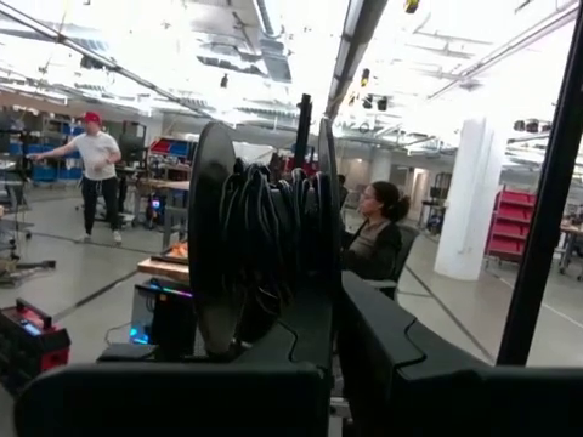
The front-to-back separation from point (526, 351) back to point (502, 135) is 14 ft.
Point (232, 88) lies at a distance from the spool seen at (260, 243) of about 19 ft.
The distance separating point (227, 301) and point (526, 351) is roughly 2 ft.
The depth gap between the spool seen at (260, 243) and the farther point (366, 119) is 18 ft.
In this image, the depth of point (521, 335) is roughly 2 ft.
The distance between the lens and point (194, 111) is 19 ft.
Measured from the camera, point (232, 88) is 18 ft away.
The Euclidean distance from point (502, 135) to point (521, 335) measures 17 ft.
